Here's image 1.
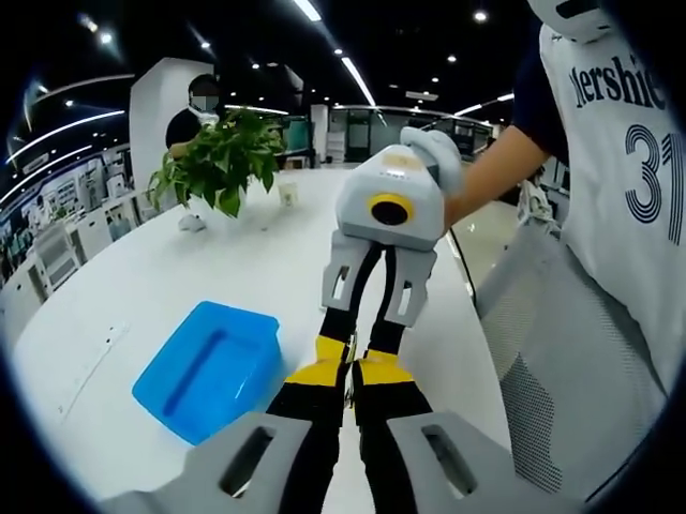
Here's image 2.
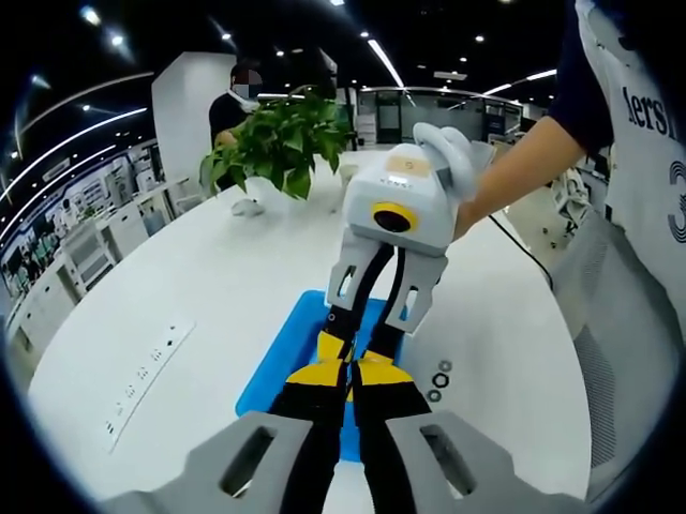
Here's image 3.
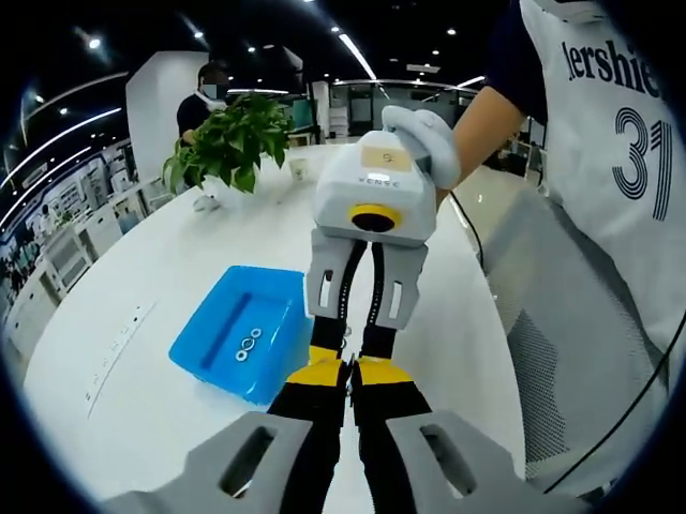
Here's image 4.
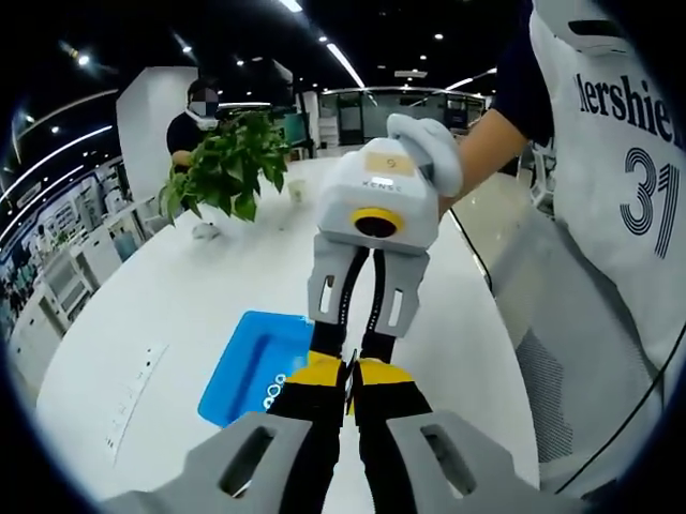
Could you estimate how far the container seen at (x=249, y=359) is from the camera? Roughly 27.5 centimeters from the viewpoint.
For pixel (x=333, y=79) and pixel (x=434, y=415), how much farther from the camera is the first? About 440.7 centimeters.
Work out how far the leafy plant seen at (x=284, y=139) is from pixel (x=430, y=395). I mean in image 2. About 49.1 centimeters, straight-line.
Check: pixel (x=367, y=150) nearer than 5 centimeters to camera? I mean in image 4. No.
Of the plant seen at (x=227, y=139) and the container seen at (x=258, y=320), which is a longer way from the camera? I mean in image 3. The plant, by depth.
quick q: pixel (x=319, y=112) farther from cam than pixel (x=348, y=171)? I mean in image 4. Yes.
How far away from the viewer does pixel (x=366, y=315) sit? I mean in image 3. Its depth is about 28.8 centimeters.
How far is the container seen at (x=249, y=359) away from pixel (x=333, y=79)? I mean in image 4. Around 630.8 centimeters, point to point.
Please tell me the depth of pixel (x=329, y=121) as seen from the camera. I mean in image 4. Approximately 550.8 centimeters.
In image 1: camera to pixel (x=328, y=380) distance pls 8.8 centimeters from the camera.
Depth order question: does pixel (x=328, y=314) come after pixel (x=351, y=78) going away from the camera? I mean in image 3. No.
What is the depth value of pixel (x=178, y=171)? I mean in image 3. Somewhere near 42.7 centimeters.
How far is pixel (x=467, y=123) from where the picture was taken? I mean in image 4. I'd estimate 464.7 centimeters.
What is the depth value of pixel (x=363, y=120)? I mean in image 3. Close to 539.9 centimeters.
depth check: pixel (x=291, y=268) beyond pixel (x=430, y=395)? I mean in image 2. Yes.
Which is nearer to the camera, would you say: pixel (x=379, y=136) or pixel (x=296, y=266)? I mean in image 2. Pixel (x=296, y=266) is closer.
